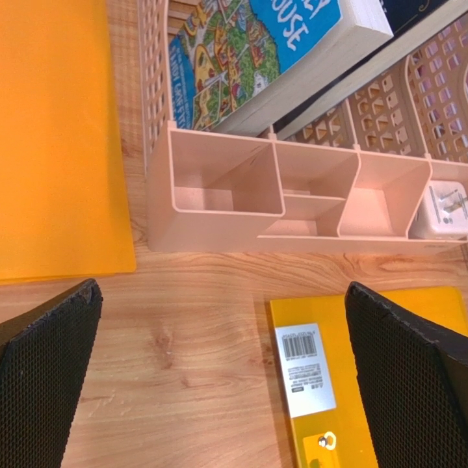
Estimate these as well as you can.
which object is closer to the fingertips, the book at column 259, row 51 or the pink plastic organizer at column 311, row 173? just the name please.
the book

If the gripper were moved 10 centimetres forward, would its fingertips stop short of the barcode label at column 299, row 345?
no

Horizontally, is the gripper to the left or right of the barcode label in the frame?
left

